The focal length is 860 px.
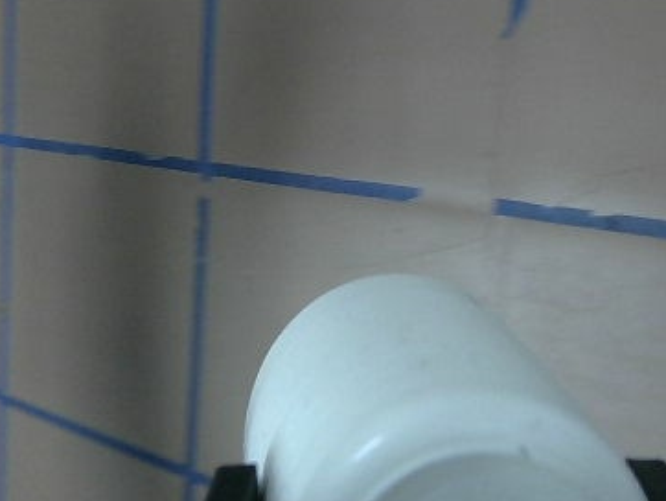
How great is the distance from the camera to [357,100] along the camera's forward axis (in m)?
0.556

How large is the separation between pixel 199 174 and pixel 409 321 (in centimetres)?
50.7

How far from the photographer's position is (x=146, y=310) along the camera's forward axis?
0.689 m

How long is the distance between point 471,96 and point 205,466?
351 mm

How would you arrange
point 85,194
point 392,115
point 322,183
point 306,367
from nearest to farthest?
point 306,367
point 392,115
point 322,183
point 85,194

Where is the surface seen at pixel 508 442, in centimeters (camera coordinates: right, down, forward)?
(2.4, 2.6, 11.8)

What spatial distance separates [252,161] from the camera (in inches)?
24.10

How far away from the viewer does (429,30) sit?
20.48 inches

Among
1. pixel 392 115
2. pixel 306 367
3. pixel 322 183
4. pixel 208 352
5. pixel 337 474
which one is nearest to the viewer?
pixel 337 474

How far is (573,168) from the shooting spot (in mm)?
475

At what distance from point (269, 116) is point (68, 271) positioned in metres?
0.254

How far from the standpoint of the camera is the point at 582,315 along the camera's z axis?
1.578 feet

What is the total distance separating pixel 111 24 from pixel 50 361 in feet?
0.971

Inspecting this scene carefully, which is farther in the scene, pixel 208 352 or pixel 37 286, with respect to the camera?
pixel 37 286

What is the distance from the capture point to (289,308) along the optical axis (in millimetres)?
604

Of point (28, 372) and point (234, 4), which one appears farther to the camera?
point (28, 372)

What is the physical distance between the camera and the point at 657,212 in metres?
0.451

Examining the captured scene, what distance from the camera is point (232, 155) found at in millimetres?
623

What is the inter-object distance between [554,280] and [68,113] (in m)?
0.442

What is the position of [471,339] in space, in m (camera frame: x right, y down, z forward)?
(0.024, 0.015, 0.146)

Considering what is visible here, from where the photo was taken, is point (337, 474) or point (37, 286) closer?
point (337, 474)

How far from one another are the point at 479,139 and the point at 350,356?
0.379 metres

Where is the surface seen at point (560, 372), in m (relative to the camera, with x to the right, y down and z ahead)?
(0.131, 0.070, 0.492)
